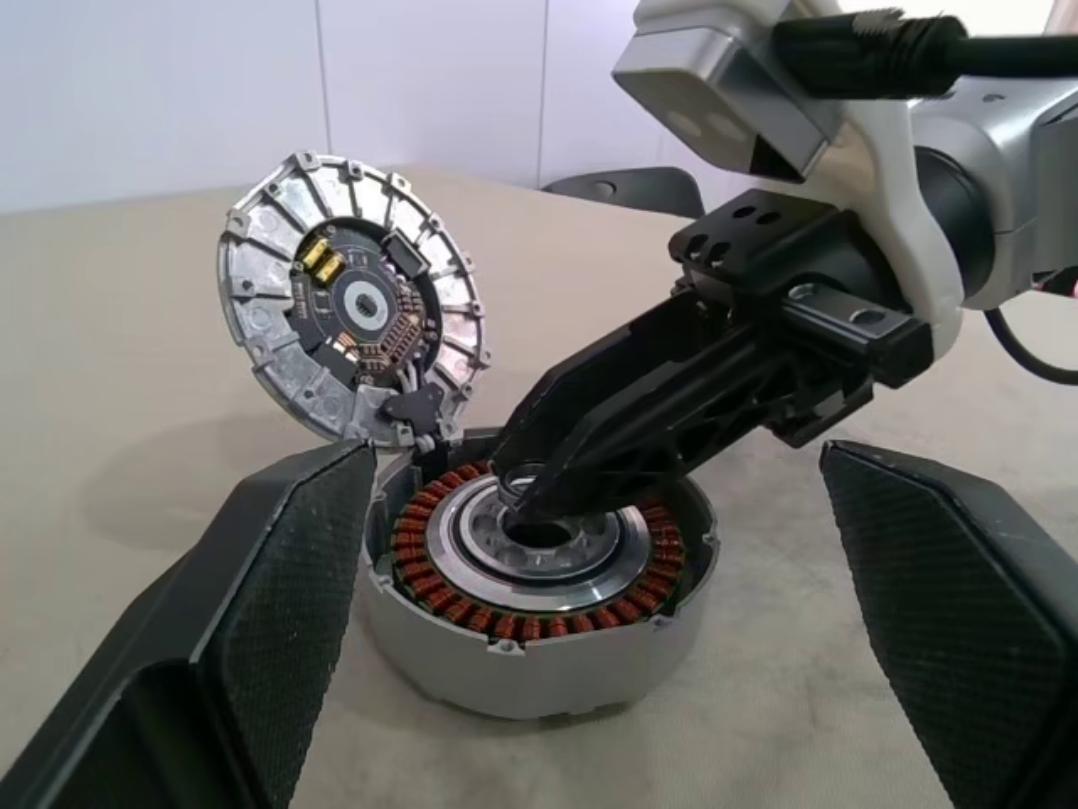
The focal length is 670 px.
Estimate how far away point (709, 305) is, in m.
0.170
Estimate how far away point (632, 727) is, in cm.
14.7
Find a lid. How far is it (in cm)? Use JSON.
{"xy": [354, 310], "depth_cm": 18.9}
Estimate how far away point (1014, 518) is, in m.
0.069
